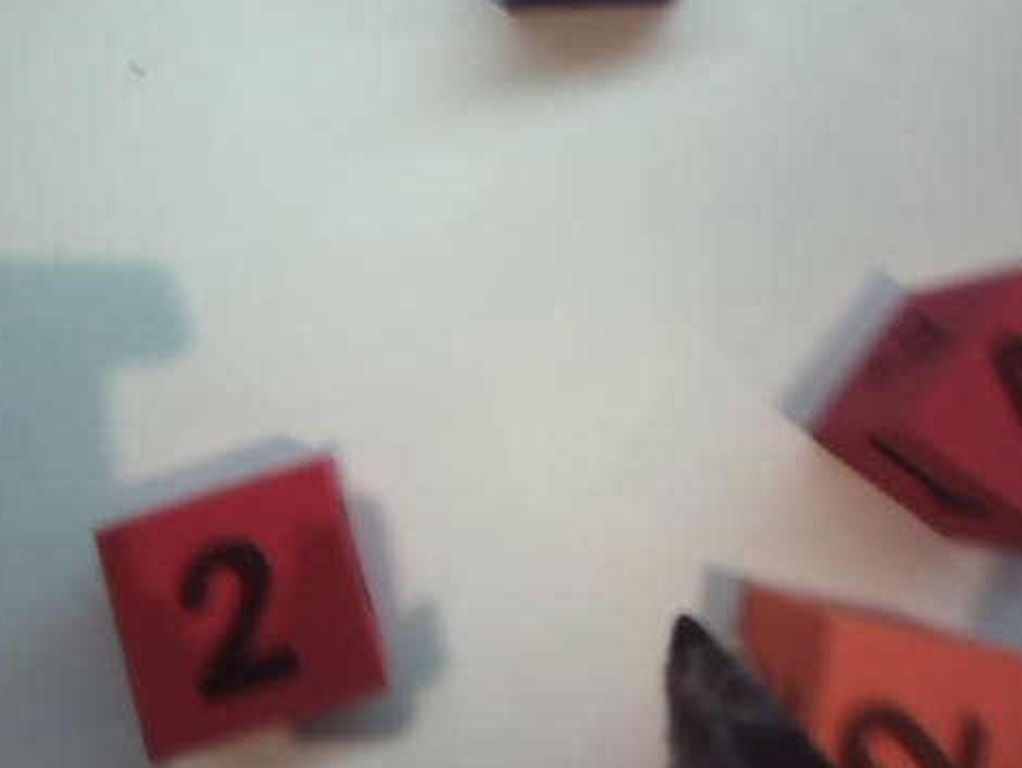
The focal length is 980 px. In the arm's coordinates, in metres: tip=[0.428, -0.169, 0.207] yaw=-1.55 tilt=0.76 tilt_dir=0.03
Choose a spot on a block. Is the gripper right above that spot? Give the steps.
Block: pixel (244, 622)
Where the gripper would land: (351, 571)
Gap right in the picture ~ -0.021 m
Gap up in the picture ~ -0.012 m
Picture right, in the arm's axes = (cos(yaw), sin(yaw)) = (cos(-1.55), sin(-1.55)) = (0.021, -1.000)
Picture up, in the arm's axes = (-sin(yaw), cos(yaw)) = (1.000, 0.021)
Move = gap right * picture right + gap up * picture up = -0.021 * (0.021, -1.000) + (-0.012) * (1.000, 0.021) = (-0.012, 0.021) m
Target = tip + move = (0.428, -0.169) + (-0.012, 0.021) = (0.416, -0.148) m
Length of the move = sqrt((-0.012)**2 + 0.021**2) = 0.024 m
Lined up (within 0.02 m)? 0.024 >= 0.02, so no
